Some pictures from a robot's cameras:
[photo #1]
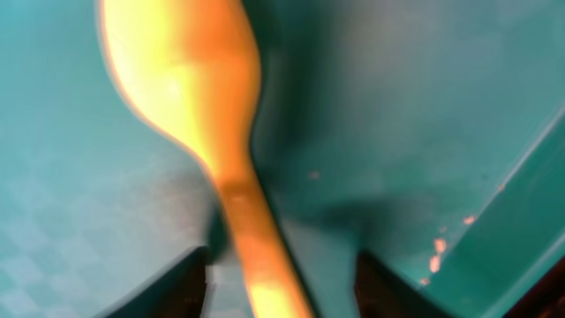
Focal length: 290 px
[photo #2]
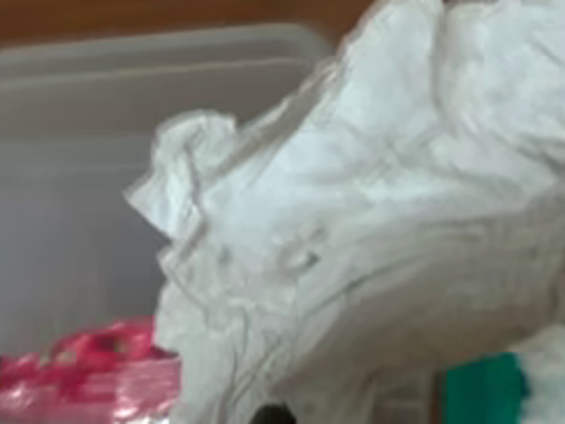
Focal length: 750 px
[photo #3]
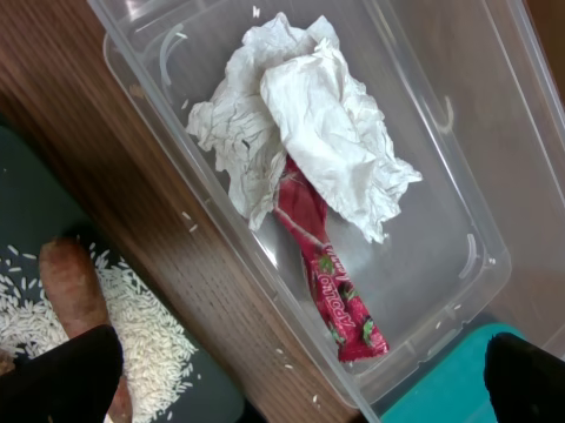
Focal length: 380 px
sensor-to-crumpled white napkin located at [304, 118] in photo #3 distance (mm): 225
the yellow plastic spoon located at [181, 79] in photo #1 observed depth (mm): 70
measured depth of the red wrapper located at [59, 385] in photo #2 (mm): 302
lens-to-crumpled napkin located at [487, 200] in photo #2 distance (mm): 129
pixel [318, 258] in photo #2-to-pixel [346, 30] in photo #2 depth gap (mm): 234
